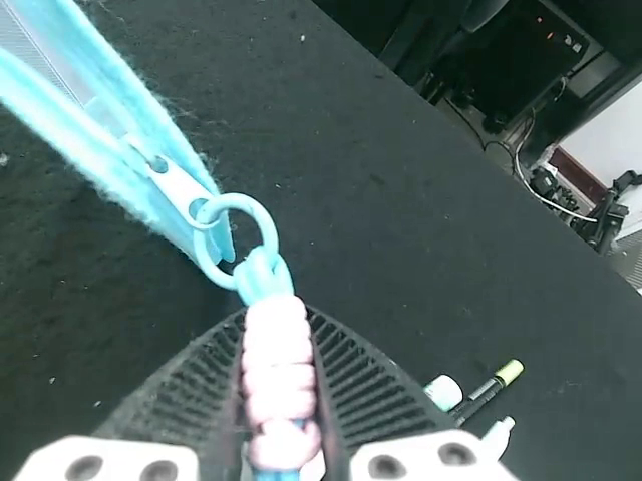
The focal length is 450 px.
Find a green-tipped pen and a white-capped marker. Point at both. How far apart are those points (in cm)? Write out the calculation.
Green-tipped pen: pixel (492, 385), depth ~ 33.5 cm
White-capped marker: pixel (441, 392), depth ~ 31.0 cm
Offset across the image ~ 4.4 cm
Depth offset = 33.5 - 31.0 = 2.5 cm
Distance = sqrt(offset across the image**2 + depth offset**2) = sqrt(4.4**2 + 2.5**2) = 5.1 cm
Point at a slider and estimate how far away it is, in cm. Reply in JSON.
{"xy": [176, 184], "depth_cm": 16.0}
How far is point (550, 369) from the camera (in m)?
0.358
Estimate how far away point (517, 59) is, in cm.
123.3
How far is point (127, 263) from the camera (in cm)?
29.0
